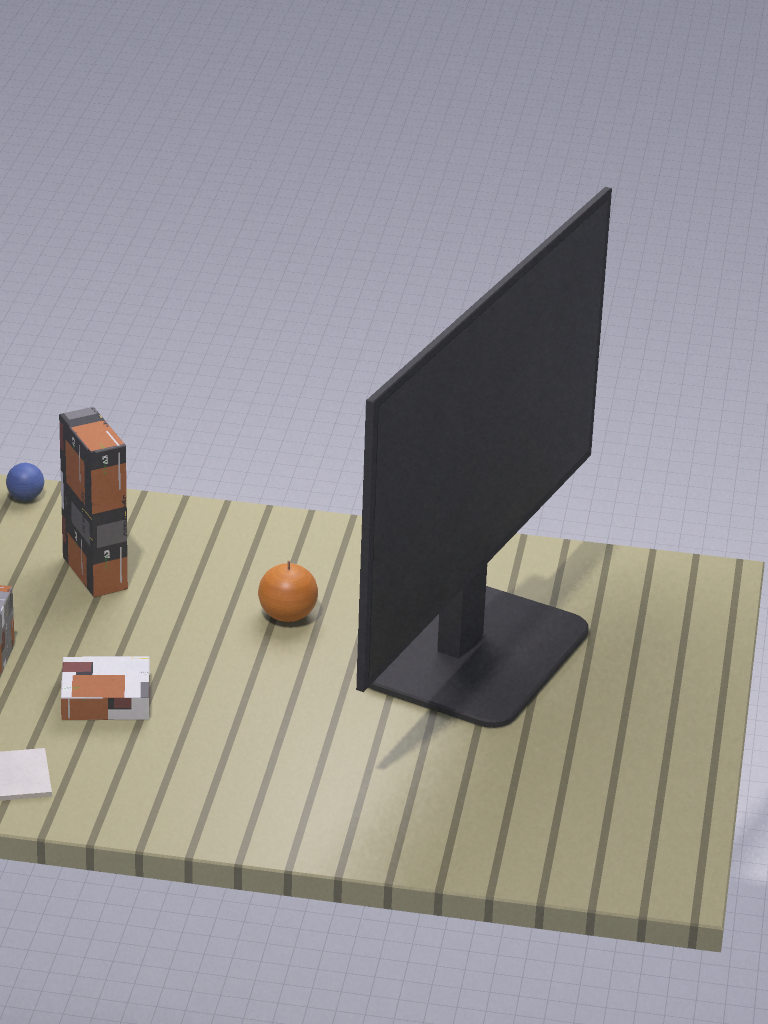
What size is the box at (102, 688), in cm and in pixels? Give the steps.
True size ≈ 8.6 cm
Edges: (61, 688), (149, 688)
Size in the image = 149 - 61 = 88 px
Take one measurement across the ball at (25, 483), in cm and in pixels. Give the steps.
True size ≈ 4.0 cm
Edges: (25, 463), (25, 500)
Size in the image = 500 - 463 = 37 px
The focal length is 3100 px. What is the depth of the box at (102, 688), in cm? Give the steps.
Distance = focal length · true size / size in the image = 3100 · 8.6 / 88 = 303.0 cm
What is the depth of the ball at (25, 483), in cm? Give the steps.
Distance = focal length · true size / size in the image = 3100 · 4.0 / 37 = 335.1 cm
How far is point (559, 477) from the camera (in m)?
3.229
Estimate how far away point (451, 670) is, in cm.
312.3
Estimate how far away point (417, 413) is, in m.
2.842
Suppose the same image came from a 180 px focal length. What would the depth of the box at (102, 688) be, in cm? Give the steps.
Distance = focal length · true size / size in the image = 180 · 8.6 / 88 = 17.6 cm
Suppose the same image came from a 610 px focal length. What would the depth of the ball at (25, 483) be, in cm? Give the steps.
Distance = focal length · true size / size in the image = 610 · 4.0 / 37 = 65.9 cm
